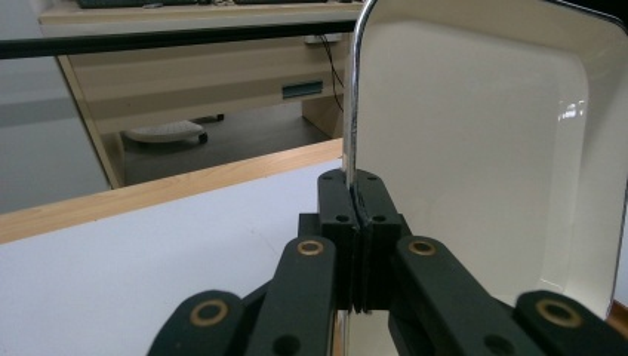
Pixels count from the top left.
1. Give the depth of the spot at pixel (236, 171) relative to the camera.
Somewhere near 47.2 cm.
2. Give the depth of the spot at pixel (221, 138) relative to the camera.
Somewhere near 187.1 cm.
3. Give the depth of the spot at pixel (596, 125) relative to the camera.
Somewhere near 17.9 cm.
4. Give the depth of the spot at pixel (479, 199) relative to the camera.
Somewhere near 16.4 cm.
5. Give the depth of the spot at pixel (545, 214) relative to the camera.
Somewhere near 17.5 cm.
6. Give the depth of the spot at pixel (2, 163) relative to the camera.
Somewhere near 106.8 cm.
